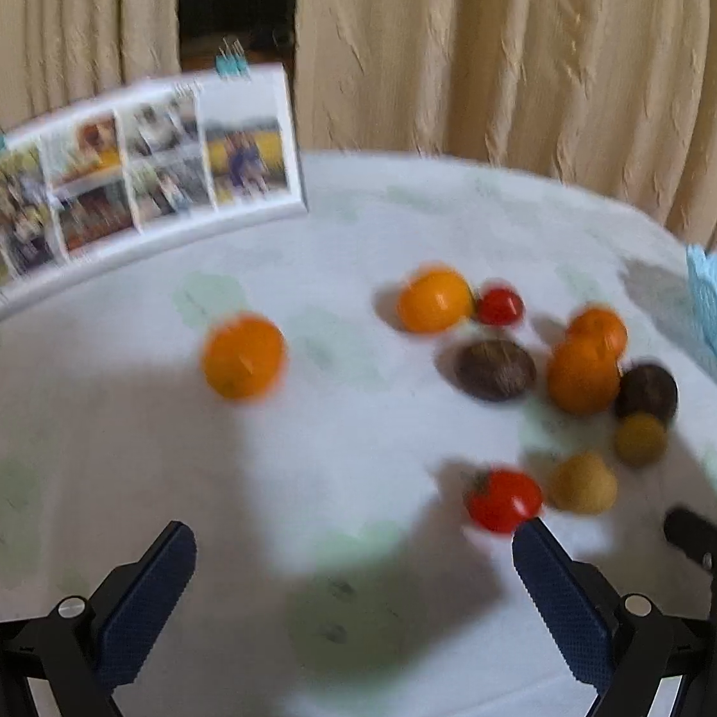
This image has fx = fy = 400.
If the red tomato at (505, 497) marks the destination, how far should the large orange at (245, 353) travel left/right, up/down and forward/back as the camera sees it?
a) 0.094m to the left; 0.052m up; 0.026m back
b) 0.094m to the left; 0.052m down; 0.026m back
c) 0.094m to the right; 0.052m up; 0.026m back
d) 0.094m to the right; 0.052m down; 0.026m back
d

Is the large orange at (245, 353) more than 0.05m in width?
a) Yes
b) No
b

